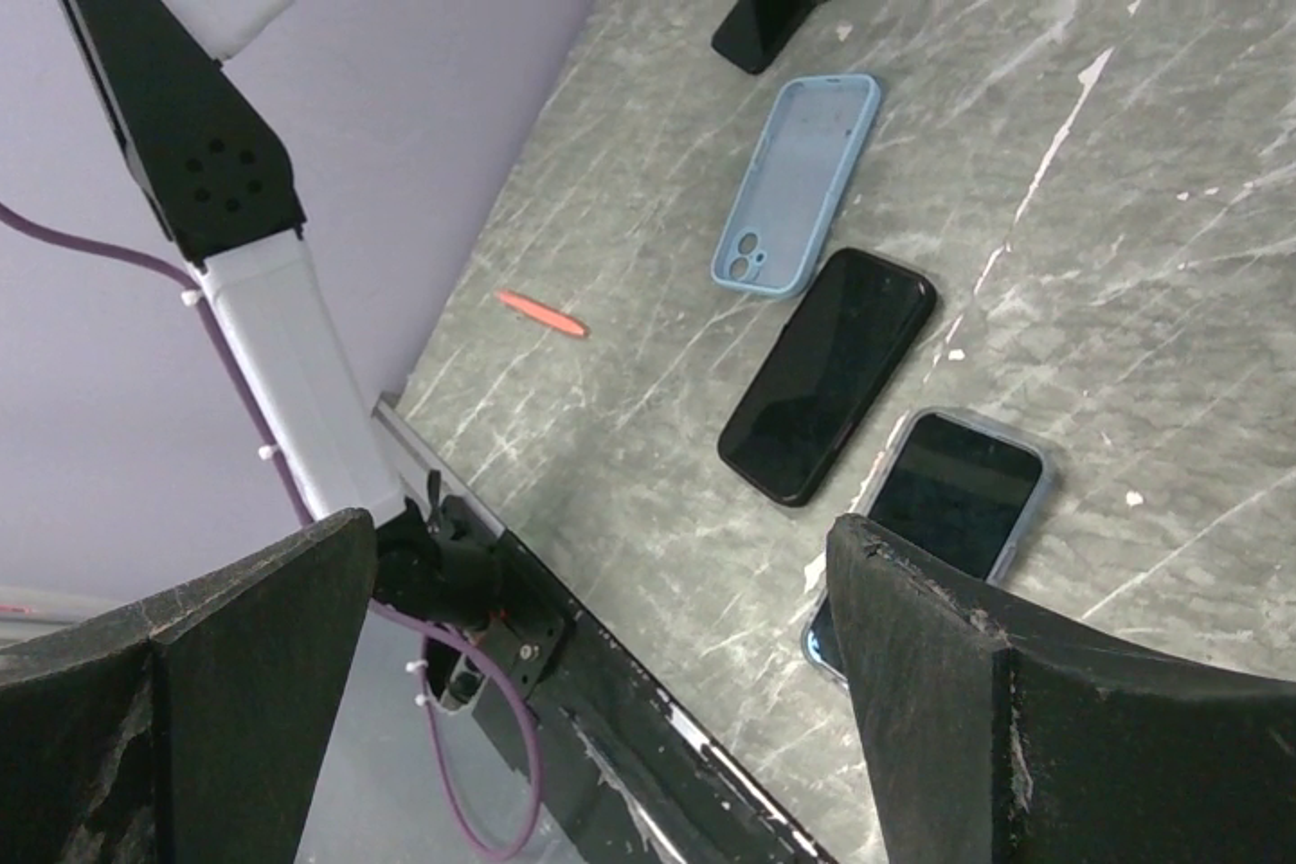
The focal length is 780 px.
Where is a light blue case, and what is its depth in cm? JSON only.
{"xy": [819, 121], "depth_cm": 52.0}
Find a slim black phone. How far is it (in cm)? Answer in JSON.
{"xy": [846, 341], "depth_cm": 45.2}
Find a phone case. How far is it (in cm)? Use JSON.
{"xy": [967, 418], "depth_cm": 40.4}
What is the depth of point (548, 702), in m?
0.545
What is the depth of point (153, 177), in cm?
35.3
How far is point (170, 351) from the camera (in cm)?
69.0
